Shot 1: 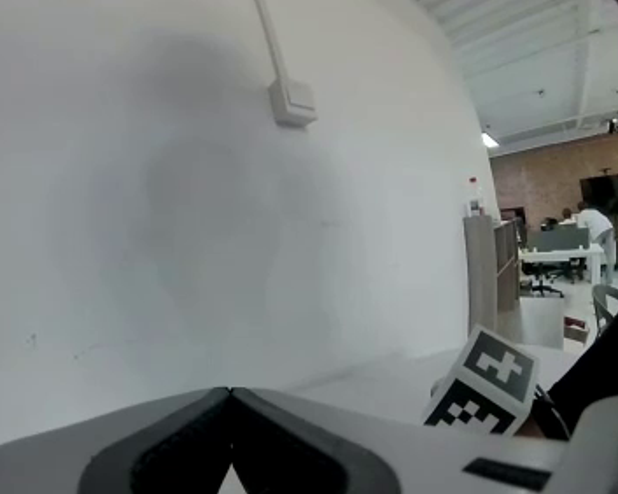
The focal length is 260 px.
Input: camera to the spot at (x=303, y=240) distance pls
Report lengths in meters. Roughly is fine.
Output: The estimated depth of the spot at (x=303, y=240) from the camera is 0.55 m.
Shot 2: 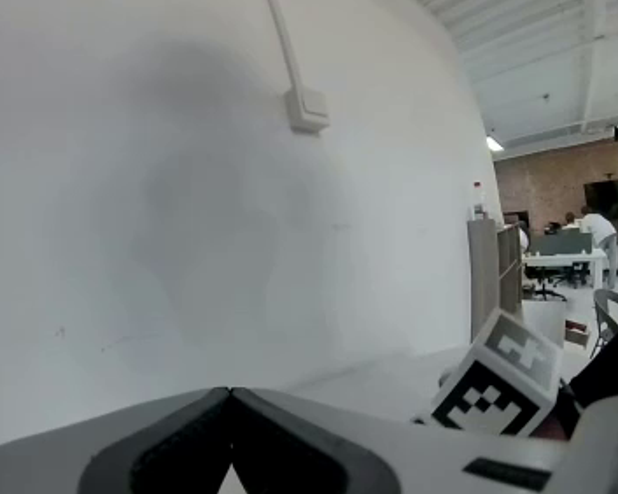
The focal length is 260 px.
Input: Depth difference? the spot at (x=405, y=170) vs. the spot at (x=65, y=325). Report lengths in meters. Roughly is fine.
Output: The difference in camera distance, the spot at (x=405, y=170) minus the spot at (x=65, y=325), is 0.60 m.
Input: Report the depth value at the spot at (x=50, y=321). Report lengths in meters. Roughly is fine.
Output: The camera is separated from the spot at (x=50, y=321) by 0.25 m.
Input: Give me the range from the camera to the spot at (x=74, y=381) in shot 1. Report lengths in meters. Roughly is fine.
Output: The spot at (x=74, y=381) in shot 1 sits 0.25 m from the camera.
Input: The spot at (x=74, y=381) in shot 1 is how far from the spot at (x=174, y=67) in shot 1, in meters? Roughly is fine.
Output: The distance separating the spot at (x=174, y=67) in shot 1 and the spot at (x=74, y=381) in shot 1 is roughly 0.55 m.
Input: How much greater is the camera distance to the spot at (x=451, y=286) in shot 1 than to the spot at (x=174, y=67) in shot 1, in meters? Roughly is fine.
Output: Relative to the camera, the spot at (x=451, y=286) in shot 1 is deeper than the spot at (x=174, y=67) in shot 1 by 0.69 m.
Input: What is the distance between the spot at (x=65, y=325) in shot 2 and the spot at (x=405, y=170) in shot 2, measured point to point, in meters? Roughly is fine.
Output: The 3D distance between the spot at (x=65, y=325) in shot 2 and the spot at (x=405, y=170) in shot 2 comes to 0.95 m.
